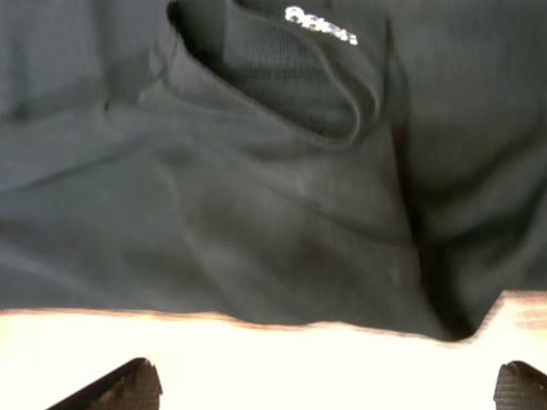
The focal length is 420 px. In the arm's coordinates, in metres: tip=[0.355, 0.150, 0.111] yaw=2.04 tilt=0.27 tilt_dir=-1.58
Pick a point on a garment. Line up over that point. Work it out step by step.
Garment: pixel (304, 193)
Spot straight below the gripper: (381, 240)
Gap right in the image ≈ -0.036 m
Gap up in the image ≈ 0.019 m
Image right, in the arm's axes = (cos(yaw), sin(yaw)) = (cos(2.04), sin(2.04)) = (-0.452, 0.892)
Image up, in the arm's axes = (-sin(yaw), cos(yaw)) = (-0.892, -0.452)
Move = gap right × image right + gap up × image up = -0.036 × (-0.452, 0.892) + 0.019 × (-0.892, -0.452) = (-0.001, -0.041) m
Target = tip + move = (0.355, 0.150) + (-0.001, -0.041) = (0.354, 0.109) m
Distance to move = √((-0.001)² + (-0.041)²) = 0.041 m
Lined up before the move (within 0.02 m)? 0.041 ≥ 0.02, so no
